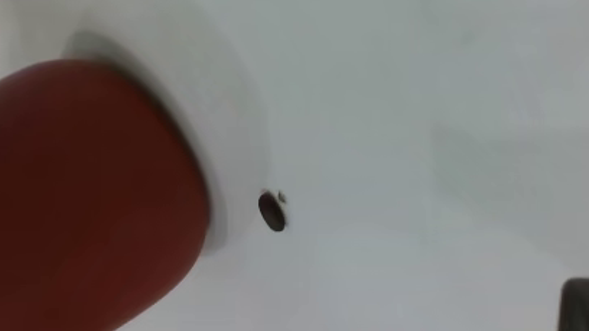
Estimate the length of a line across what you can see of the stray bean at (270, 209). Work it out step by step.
Real size ~ 1.4 cm
Opposite edges: (262, 194), (281, 230)
Size in the image = sqrt((281 - 262)**2 + (230 - 194)**2) = 41 px
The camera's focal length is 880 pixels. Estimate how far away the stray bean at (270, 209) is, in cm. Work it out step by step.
Distance = focal length * real size / size in the image = 880 * 1.4 / 41 = 30.0 cm
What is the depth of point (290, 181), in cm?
26.7
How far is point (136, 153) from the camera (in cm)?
28.3
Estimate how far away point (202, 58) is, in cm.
26.7
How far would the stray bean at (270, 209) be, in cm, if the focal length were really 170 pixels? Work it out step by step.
Distance = focal length * real size / size in the image = 170 * 1.4 / 41 = 5.8 cm
